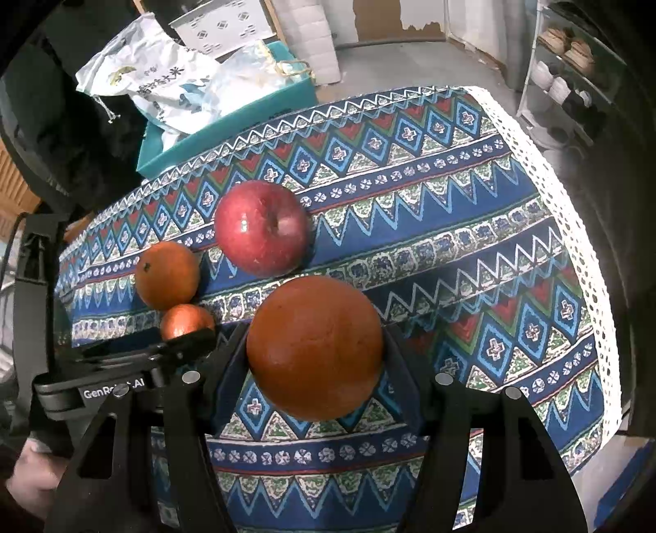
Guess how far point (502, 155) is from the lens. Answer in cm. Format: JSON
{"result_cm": 17.3}
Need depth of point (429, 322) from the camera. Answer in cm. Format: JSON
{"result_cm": 16.1}
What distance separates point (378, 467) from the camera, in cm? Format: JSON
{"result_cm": 12.4}
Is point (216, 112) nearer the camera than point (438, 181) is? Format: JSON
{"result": false}
